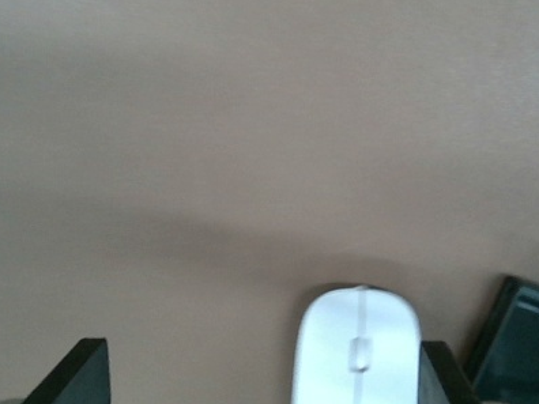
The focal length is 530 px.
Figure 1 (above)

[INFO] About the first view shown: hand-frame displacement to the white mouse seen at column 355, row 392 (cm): 4 to the right, 4 down, 7 forward
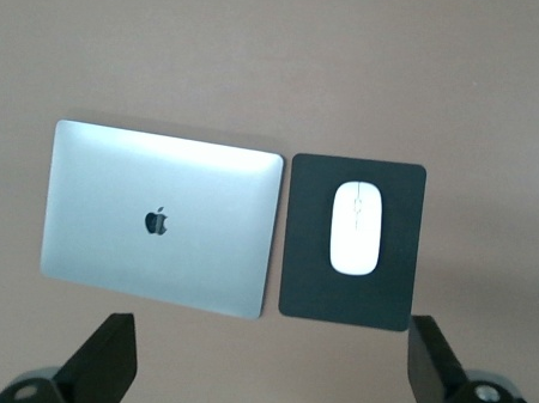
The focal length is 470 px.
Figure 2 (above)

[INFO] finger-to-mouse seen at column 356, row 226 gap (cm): 40
